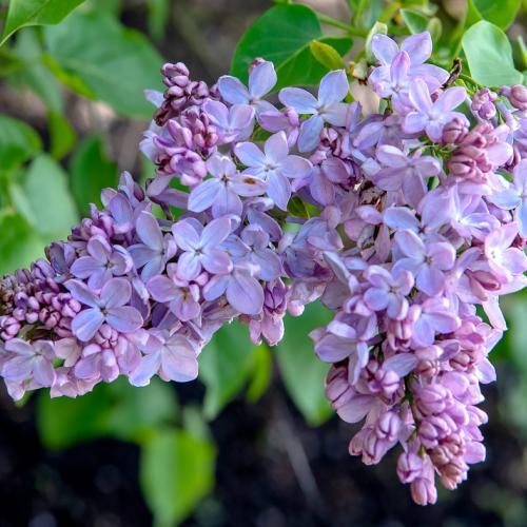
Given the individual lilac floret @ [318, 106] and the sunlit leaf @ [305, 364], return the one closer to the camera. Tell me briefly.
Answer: The individual lilac floret, I think.
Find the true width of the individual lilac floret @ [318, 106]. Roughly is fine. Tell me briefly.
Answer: About 2 cm across.
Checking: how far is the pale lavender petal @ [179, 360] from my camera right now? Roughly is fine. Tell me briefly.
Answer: Around 30 cm.
